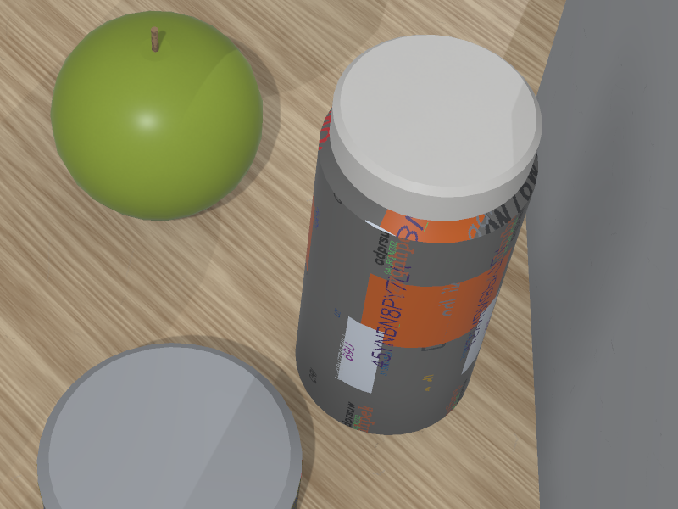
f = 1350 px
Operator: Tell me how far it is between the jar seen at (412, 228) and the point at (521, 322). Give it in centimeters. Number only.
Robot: 14.9
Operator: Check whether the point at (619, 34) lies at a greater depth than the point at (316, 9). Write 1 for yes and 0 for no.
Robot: 0
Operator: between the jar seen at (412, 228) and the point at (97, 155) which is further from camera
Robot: point at (97, 155)
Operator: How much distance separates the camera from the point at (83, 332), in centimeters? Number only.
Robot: 49.4
